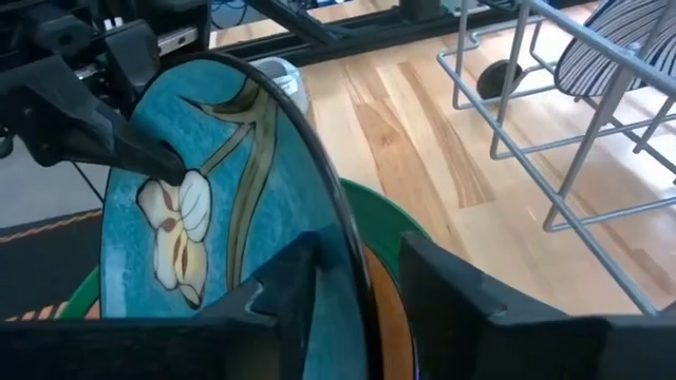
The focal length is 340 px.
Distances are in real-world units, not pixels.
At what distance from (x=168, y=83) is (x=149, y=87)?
0.023 metres

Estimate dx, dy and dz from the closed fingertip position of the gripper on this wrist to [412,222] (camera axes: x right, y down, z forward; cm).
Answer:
(3.9, 0.5, 11.8)

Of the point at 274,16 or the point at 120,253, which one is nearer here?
the point at 120,253

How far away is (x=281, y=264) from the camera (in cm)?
8.0

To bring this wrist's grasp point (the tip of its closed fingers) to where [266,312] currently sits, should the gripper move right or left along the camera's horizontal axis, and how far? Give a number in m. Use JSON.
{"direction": "left", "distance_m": 0.023}

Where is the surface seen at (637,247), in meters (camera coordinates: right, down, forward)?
(0.203, 0.041, 0.230)

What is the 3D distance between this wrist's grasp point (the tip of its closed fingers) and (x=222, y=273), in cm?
7.8

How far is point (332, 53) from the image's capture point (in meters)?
0.463

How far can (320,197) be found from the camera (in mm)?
97

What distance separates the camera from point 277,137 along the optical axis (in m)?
0.117

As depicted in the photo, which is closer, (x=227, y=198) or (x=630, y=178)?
(x=227, y=198)

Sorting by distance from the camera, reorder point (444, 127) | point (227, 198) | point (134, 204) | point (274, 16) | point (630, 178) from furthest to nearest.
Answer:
point (274, 16), point (444, 127), point (630, 178), point (134, 204), point (227, 198)

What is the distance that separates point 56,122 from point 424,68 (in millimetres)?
368

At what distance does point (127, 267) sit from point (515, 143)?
31.7 centimetres

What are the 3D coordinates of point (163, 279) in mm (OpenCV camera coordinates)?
(-90, 48, 178)

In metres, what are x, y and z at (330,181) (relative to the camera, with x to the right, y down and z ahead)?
(-0.002, -0.002, 0.091)

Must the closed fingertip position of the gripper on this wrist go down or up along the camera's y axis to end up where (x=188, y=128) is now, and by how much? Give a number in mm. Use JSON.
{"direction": "up", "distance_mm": 46}

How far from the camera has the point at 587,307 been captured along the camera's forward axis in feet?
0.691

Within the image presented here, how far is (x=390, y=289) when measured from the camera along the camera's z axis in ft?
0.678

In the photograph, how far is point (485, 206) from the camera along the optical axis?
272mm

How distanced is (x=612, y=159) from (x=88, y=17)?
0.382m

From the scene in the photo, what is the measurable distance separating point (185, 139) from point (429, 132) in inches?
9.46

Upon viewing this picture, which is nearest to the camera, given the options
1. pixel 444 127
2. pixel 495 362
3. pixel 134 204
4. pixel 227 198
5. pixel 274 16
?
pixel 495 362

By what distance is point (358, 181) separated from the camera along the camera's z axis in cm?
31.1

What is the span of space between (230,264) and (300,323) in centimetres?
7.9

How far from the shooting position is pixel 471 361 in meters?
0.063

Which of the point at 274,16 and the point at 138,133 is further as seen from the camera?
the point at 274,16
